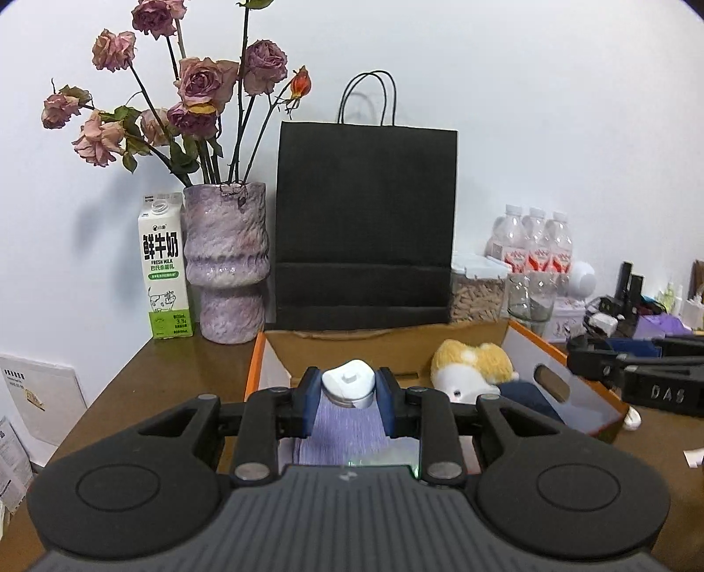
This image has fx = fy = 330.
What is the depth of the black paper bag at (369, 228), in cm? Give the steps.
Physical size ≈ 25.1 cm
Endpoints: (276, 224), (453, 232)
Size in pixels = √((453 − 276)² + (232 − 224)²) = 177 px
Distance from the camera = focal length × physical size ÷ size in pixels = 330 × 25.1 ÷ 177 = 46.8 cm
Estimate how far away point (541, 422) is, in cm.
7.4
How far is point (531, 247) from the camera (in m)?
0.55
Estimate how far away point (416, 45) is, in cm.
46.1
